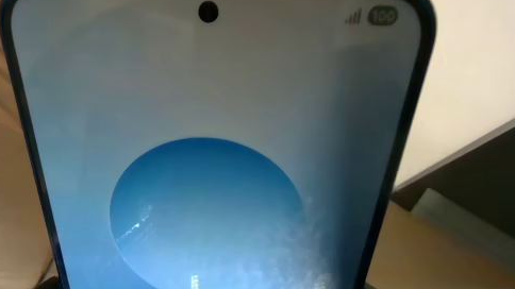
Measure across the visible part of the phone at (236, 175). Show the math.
Actual size: about 7.7 cm
Endpoints: (34, 175), (394, 175)
Size in the image = 394 - 34 = 360 px
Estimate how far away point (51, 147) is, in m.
0.073
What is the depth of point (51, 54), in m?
0.066
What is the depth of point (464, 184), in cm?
75.8
